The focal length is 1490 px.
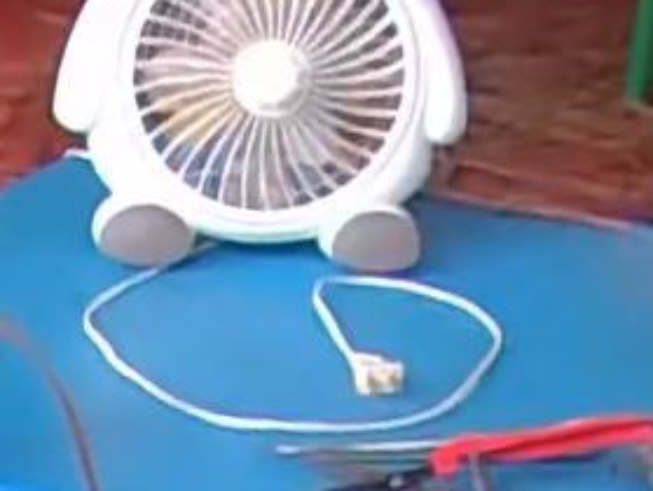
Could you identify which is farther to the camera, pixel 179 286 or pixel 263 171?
pixel 263 171

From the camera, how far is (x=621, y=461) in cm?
73.5

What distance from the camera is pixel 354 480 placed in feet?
2.37

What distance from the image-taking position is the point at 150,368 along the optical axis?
0.93m

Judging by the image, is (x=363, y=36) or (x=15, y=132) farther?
(x=15, y=132)

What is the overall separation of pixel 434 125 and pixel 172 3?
0.19 metres

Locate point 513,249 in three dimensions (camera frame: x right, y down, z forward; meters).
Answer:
(0.135, 0.003, 1.094)

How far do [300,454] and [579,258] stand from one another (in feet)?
1.33

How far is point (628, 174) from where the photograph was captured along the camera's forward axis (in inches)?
115.44

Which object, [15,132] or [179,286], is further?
[15,132]

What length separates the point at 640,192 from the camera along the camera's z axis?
9.575 feet

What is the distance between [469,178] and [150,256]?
198.2 centimetres

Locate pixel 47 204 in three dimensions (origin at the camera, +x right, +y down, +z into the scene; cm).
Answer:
(-19.0, -2.8, 101.4)

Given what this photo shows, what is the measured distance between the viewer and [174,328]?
93.6cm

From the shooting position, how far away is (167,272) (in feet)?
3.13

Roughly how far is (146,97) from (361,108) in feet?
0.48

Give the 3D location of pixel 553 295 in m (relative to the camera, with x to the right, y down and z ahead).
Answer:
(0.158, 0.035, 1.050)

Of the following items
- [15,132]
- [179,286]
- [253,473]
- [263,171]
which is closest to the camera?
[253,473]

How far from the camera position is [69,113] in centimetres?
99.9

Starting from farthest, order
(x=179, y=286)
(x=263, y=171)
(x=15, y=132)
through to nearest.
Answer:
(x=15, y=132) → (x=263, y=171) → (x=179, y=286)

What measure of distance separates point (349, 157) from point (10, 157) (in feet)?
5.91

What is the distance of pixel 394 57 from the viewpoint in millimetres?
1008

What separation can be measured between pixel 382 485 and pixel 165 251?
0.34 metres
